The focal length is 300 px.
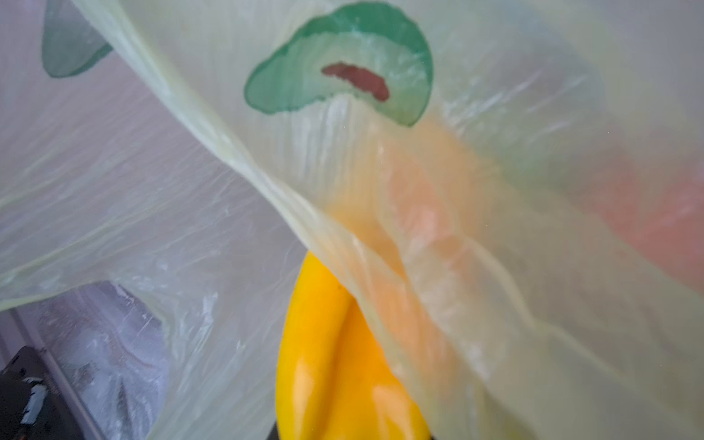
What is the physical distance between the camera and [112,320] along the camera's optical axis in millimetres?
340

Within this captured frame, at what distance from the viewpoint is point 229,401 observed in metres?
0.23

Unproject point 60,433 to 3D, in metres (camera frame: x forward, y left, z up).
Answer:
(0.273, 0.271, -0.186)

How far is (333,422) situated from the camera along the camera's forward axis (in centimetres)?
6.2

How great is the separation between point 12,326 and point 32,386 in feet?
0.57

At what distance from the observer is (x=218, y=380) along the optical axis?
0.814 ft

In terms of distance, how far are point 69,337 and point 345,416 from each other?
1.495 feet

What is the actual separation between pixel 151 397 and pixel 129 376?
1.72 inches

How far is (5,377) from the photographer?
0.976 ft

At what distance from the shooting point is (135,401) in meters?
0.27

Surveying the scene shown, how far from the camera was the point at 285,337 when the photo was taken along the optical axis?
0.234 ft

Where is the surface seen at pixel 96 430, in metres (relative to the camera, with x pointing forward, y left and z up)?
(0.271, 0.236, -0.182)

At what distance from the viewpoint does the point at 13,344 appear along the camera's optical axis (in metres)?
0.39

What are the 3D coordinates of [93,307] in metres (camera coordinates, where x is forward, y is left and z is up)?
(0.367, 0.319, -0.102)

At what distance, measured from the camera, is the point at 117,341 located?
32.1 cm
